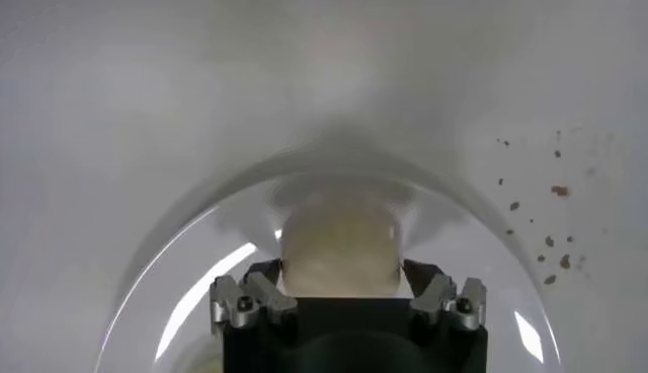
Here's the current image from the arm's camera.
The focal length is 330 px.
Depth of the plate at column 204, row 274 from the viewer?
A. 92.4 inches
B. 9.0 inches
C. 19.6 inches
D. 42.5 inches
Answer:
B
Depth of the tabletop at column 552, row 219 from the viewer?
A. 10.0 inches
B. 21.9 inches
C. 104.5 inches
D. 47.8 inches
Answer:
A
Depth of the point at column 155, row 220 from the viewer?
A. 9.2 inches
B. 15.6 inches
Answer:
A
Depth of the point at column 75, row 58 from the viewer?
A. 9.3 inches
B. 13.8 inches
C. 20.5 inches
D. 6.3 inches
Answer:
A
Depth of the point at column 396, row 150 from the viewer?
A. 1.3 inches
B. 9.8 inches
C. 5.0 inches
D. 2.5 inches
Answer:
B
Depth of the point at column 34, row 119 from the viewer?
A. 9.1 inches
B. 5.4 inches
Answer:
A
